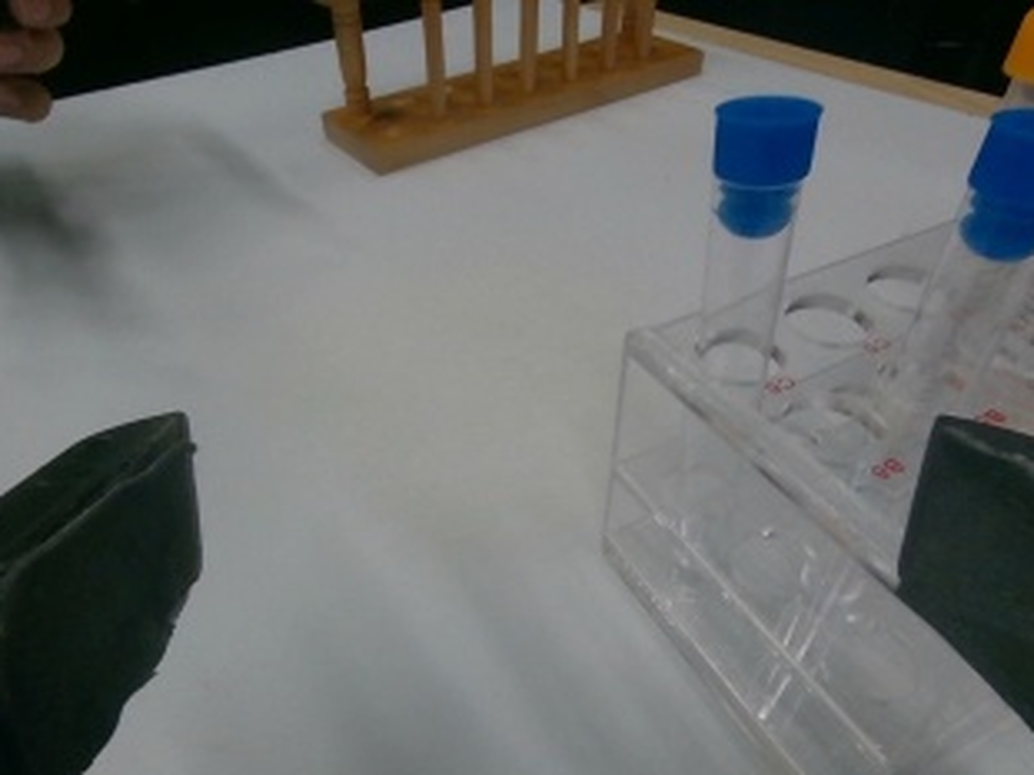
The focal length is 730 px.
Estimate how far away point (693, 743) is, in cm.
15.6
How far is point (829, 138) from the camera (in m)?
0.386
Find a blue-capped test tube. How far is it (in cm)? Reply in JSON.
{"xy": [766, 124], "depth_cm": 10.9}
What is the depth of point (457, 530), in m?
0.202
